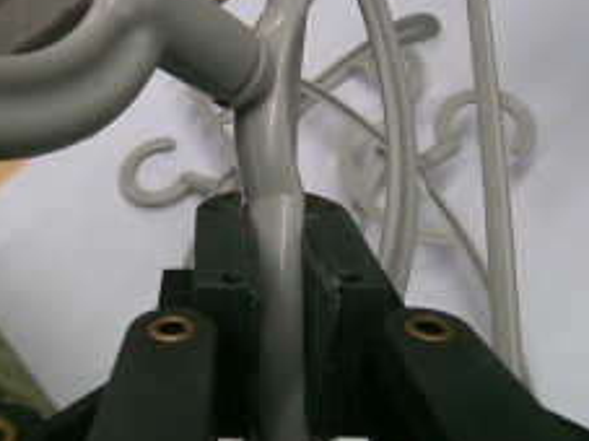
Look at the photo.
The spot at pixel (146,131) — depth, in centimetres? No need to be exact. ~45 cm.
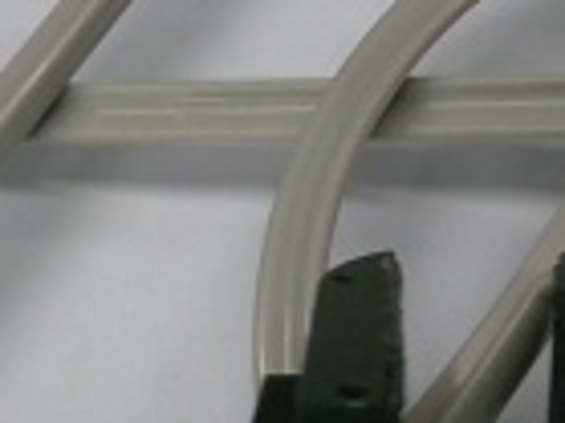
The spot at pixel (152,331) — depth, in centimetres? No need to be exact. ~15 cm.
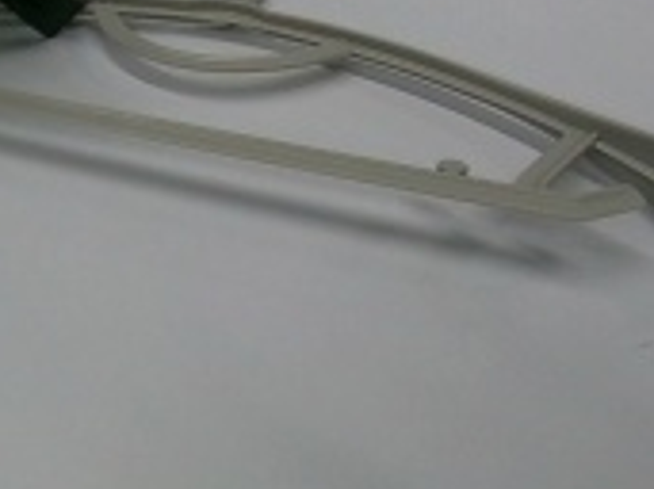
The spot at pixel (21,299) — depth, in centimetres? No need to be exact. ~26 cm.
